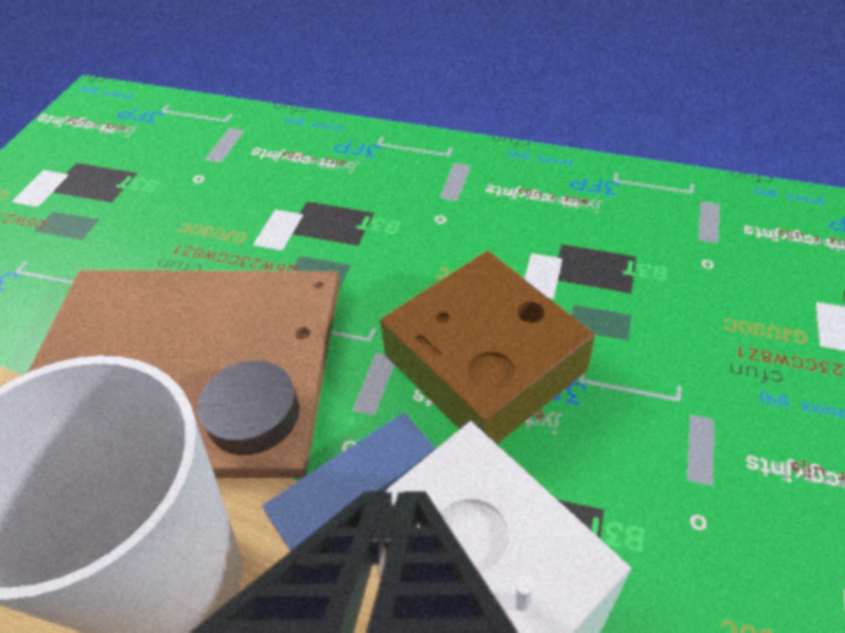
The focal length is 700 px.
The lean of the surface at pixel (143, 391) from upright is 7°.
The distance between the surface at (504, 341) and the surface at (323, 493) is 0.116 m.
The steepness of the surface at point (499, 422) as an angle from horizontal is 89°.
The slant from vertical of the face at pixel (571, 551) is 90°.
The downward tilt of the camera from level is 50°.
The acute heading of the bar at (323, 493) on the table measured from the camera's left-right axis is 36°.
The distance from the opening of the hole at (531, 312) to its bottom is 0.016 m.
